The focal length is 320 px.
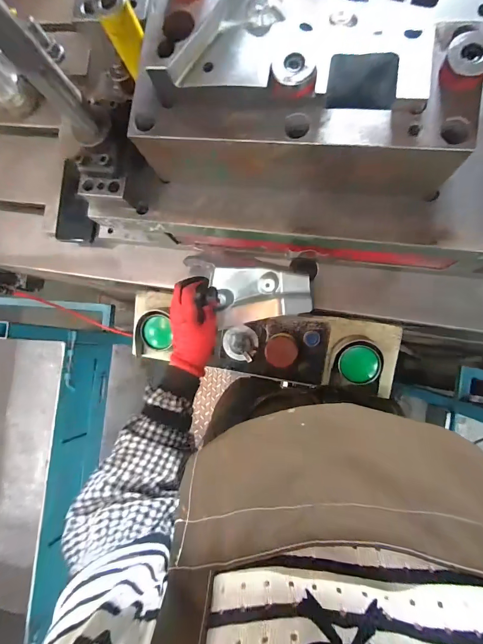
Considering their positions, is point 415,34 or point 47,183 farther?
point 47,183

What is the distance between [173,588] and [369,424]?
21.4 cm

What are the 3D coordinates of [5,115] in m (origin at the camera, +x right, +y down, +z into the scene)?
(-0.489, -0.428, 0.662)

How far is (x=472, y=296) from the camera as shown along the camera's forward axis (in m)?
0.614

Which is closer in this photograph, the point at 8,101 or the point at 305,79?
the point at 305,79

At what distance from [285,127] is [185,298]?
239mm

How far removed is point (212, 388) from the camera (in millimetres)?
835

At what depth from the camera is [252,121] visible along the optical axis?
34.8 centimetres

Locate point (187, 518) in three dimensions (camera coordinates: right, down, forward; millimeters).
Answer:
(-40, 147, 238)

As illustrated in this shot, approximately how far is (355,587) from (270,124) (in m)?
0.404

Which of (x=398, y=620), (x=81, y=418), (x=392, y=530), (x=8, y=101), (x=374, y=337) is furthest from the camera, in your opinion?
(x=81, y=418)

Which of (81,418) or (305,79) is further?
(81,418)

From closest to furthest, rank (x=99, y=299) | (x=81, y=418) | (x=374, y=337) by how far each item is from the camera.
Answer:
(x=374, y=337), (x=81, y=418), (x=99, y=299)

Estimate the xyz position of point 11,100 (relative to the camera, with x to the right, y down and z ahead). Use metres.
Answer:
(-0.471, -0.454, 0.652)

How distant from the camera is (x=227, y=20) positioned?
0.334 meters

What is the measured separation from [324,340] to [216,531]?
40.9 centimetres

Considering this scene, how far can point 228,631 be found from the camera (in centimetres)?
17.9

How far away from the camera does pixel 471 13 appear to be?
426 millimetres

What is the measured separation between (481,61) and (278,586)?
0.473 meters

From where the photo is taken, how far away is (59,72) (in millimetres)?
338

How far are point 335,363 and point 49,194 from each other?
657mm

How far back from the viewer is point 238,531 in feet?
0.724

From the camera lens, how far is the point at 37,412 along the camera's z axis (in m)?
1.162
